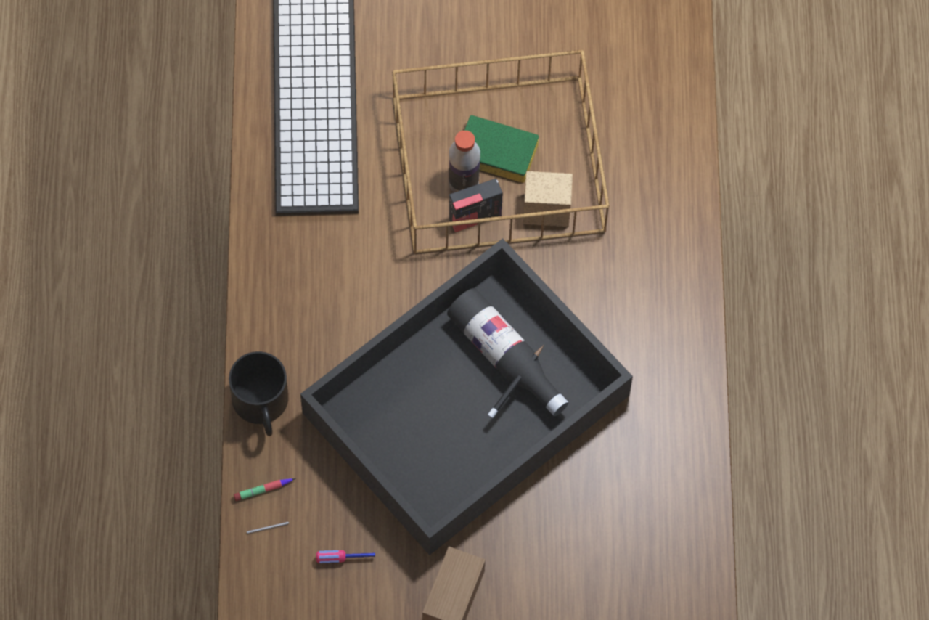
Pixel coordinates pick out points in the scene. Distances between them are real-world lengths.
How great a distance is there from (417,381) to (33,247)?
4.010ft

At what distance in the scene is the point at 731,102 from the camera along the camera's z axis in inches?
230.97

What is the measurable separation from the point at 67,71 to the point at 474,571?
1.72 meters

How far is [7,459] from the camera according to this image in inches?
218.71

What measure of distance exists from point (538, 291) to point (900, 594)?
3.600 ft

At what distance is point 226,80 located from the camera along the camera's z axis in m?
5.87

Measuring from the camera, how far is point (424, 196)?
16.057 feet

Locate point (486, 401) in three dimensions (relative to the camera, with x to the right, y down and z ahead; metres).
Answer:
(0.034, 0.140, 4.750)

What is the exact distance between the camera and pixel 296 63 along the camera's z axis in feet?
16.30

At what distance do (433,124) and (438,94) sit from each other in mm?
53

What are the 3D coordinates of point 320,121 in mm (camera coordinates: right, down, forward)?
(-227, -297, 4926)

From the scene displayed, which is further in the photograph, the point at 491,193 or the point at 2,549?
the point at 2,549

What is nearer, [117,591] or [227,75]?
[117,591]

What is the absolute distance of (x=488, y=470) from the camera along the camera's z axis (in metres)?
4.71

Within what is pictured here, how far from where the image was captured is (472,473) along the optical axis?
4702 mm

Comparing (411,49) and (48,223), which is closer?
(411,49)

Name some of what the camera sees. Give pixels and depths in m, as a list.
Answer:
- bottle (504, 347): 4.723 m
- sponge (503, 148): 4.895 m

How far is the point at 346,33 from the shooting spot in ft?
16.38
